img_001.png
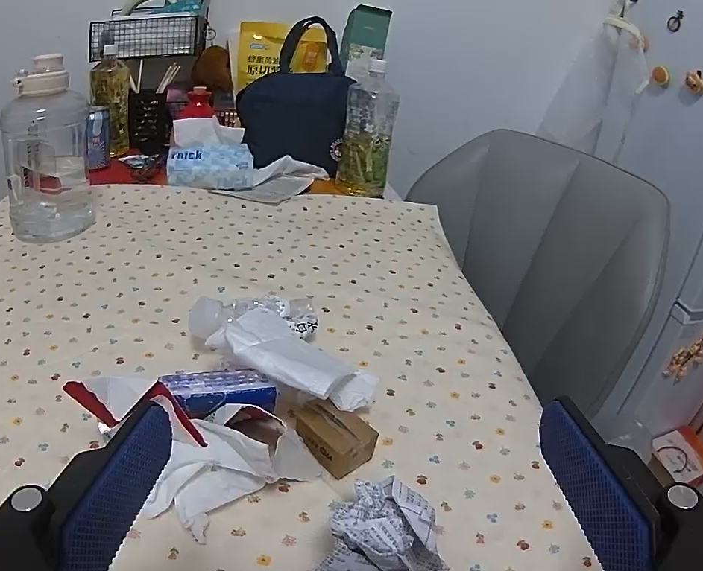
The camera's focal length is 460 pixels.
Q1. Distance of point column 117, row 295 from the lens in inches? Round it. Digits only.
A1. 16

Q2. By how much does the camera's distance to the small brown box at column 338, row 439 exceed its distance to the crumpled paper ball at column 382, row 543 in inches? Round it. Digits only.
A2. 4

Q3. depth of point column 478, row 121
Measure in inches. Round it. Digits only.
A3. 46

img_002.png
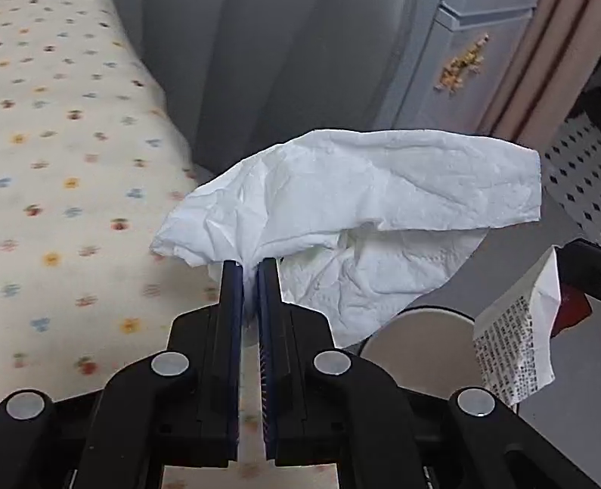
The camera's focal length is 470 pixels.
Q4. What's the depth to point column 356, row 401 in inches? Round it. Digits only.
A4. 3

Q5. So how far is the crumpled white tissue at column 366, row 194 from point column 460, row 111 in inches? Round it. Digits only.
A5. 47

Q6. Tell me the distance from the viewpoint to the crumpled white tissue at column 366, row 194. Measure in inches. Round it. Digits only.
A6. 5

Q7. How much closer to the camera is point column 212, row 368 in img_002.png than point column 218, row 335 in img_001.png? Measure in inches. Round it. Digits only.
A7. 9

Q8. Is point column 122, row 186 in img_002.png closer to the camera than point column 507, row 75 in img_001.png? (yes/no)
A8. Yes.

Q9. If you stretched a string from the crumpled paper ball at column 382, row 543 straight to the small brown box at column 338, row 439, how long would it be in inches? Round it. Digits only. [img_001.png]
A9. 4

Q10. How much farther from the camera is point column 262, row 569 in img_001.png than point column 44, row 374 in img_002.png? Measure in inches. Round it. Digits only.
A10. 2

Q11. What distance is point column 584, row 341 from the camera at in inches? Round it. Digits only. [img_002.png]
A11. 46

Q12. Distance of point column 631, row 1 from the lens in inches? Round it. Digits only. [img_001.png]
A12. 37

